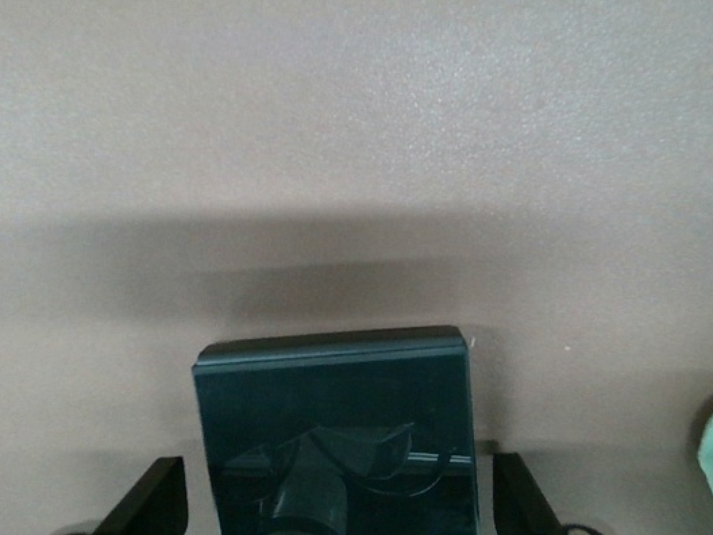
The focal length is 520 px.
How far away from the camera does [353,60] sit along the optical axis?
134mm

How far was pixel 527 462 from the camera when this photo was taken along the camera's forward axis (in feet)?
0.481

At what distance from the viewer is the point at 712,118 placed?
128 mm

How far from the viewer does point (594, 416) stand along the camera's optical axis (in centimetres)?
14.3

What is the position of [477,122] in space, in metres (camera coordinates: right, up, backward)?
(0.031, 0.037, -0.133)

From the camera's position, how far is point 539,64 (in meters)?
0.130

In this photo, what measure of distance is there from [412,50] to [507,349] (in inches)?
3.25

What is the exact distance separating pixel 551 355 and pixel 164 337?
0.109 meters

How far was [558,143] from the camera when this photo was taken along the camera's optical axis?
13.3 centimetres

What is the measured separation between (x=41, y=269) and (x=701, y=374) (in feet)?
0.611

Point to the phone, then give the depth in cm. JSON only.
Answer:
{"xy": [338, 422], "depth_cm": 13.1}

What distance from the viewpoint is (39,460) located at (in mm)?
159

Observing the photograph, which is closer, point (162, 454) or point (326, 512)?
point (326, 512)

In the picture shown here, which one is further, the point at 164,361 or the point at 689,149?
the point at 164,361

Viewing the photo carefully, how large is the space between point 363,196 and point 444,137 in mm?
26

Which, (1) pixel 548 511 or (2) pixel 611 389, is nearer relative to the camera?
(1) pixel 548 511

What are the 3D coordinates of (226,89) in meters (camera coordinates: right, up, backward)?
(-0.034, 0.046, -0.137)

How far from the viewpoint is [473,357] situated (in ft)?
0.470
